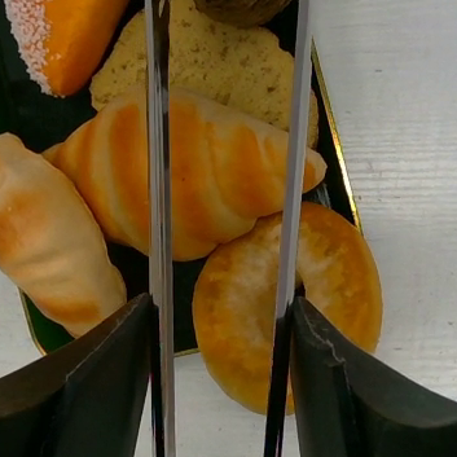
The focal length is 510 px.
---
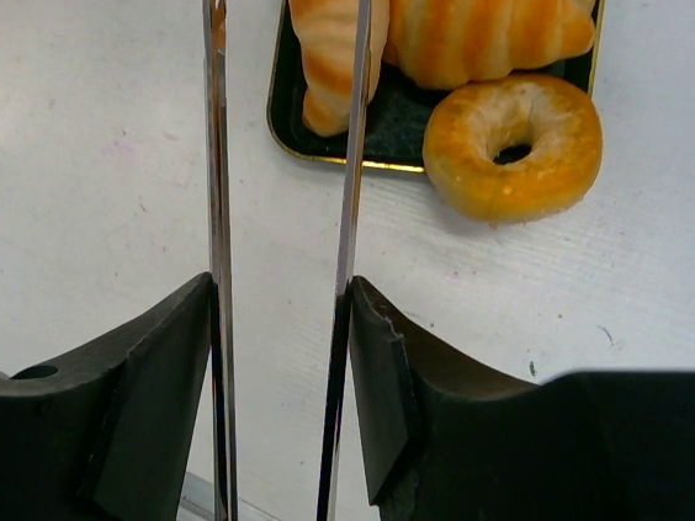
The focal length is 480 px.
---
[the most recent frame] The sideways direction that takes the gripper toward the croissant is right.
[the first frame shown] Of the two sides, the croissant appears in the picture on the left.
